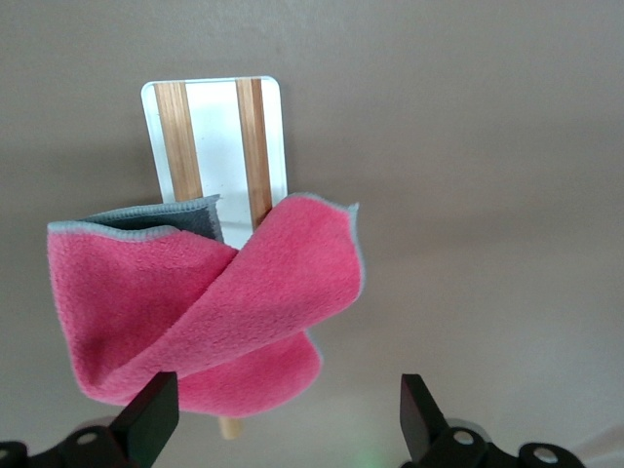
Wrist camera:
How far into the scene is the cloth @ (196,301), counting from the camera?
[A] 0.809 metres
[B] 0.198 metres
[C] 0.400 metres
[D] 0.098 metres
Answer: [B] 0.198 metres
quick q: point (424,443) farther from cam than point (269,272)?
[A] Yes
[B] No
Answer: [B] No
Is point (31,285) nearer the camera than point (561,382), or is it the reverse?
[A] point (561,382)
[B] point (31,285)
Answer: [B] point (31,285)
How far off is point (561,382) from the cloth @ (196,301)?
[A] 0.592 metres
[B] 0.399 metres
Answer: [A] 0.592 metres
